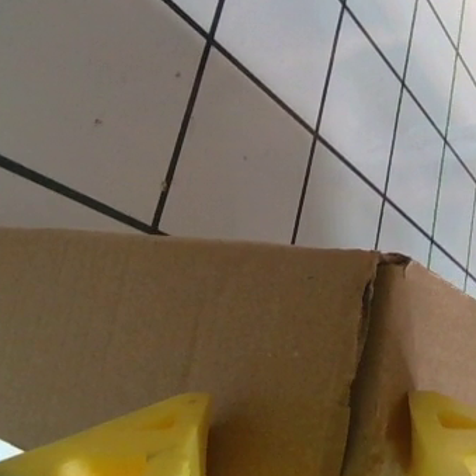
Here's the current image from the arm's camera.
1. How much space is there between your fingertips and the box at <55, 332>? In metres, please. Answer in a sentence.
The gap between the jaw tips and the box at <55, 332> is about 0.071 m.
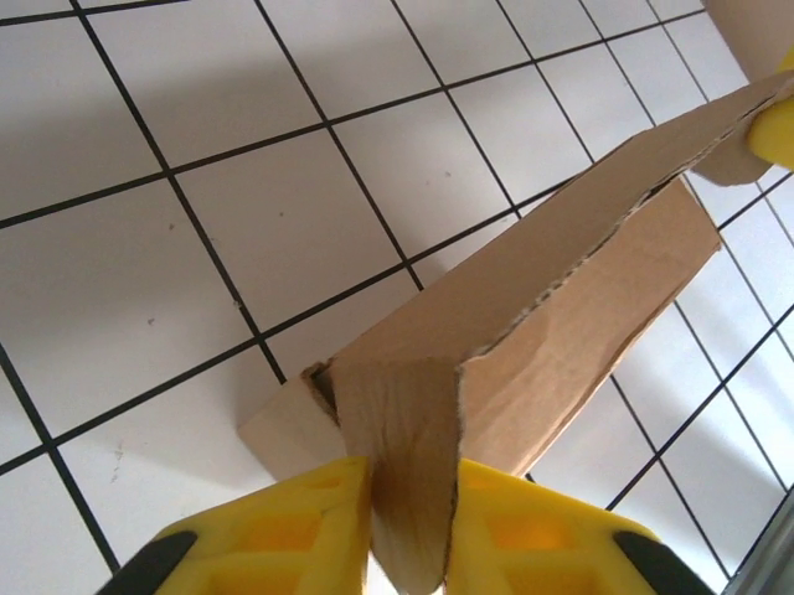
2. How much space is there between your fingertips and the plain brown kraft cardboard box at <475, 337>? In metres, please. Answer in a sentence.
The gap between the jaw tips and the plain brown kraft cardboard box at <475, 337> is about 0.039 m.
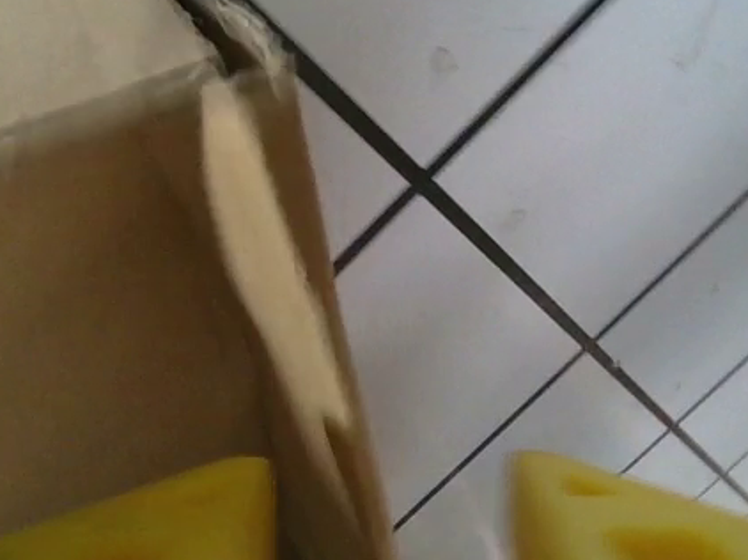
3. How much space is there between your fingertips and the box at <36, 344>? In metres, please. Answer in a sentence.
The gap between the jaw tips and the box at <36, 344> is about 0.064 m.
